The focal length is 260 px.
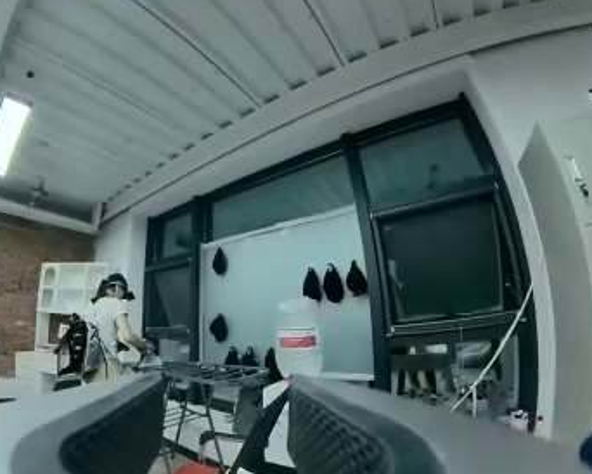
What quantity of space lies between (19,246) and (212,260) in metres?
2.828

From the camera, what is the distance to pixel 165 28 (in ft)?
4.186

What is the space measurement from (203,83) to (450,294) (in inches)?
92.58

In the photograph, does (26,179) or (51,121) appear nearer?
(51,121)

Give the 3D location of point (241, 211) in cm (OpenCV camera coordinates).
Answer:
(-55.4, -26.5, 266.5)

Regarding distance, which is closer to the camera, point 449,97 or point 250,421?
point 250,421

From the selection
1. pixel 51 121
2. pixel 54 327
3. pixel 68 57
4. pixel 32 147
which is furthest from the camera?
pixel 54 327

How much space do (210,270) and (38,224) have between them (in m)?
2.797

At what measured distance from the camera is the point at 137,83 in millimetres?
1605

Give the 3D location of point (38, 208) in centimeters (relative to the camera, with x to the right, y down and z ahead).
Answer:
(-361.1, -47.8, 259.4)

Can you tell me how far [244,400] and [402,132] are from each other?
241.2 cm

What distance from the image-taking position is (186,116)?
207.2cm

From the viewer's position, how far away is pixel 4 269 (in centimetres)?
204.0

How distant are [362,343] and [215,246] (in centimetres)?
167.4

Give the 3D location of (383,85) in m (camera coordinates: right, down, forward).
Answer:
(0.660, -1.062, 1.777)

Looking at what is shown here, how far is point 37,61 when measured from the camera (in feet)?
3.512

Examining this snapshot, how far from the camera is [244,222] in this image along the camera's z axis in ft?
8.570

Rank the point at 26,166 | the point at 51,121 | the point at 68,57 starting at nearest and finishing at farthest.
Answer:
the point at 68,57, the point at 51,121, the point at 26,166

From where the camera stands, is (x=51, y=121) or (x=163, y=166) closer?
(x=51, y=121)

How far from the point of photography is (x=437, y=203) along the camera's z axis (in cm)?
173.5

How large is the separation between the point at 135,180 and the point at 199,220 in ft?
3.523

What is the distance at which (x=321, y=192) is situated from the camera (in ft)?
7.526

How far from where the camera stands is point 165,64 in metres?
1.529
